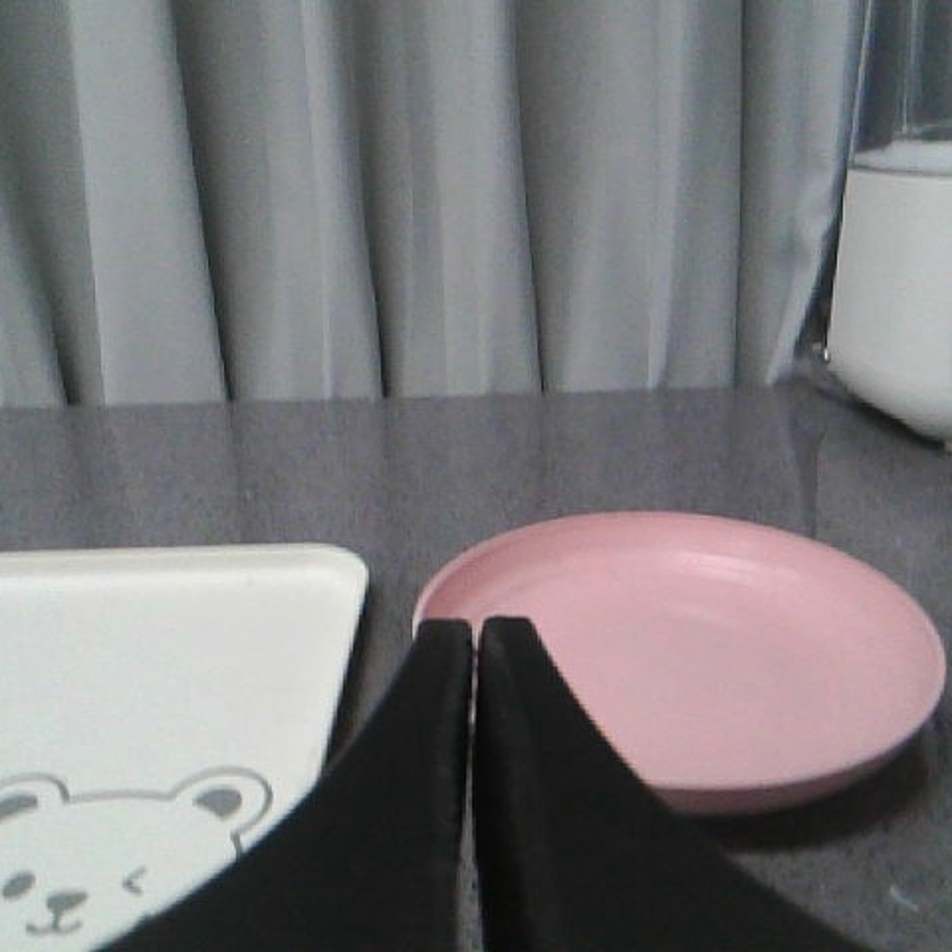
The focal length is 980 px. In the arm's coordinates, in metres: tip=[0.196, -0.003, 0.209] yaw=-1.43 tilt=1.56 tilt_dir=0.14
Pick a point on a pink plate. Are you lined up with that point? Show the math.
Pink plate: pixel (748, 663)
Going straight down, the gripper lands: below the image
Error right in the image: about 0.103 m
Error up in the image: about 0.232 m
Image right, in the arm's axes = (cos(yaw), sin(yaw)) = (cos(-1.43), sin(-1.43)) = (0.140, -0.990)
Image up, in the arm's axes = (-sin(yaw), cos(yaw)) = (0.990, 0.140)
Move = error right * image right + error up * image up = 0.103 * (0.140, -0.990) + 0.232 * (0.990, 0.140) = (0.244, -0.069) m
Target = tip + move = (0.196, -0.003) + (0.244, -0.069) = (0.440, -0.072) m
Distance to move = sqrt(0.244^2 + (-0.069)^2) = 0.254 m
Lined up (within 0.02 m)? 0.254 >= 0.02, so no
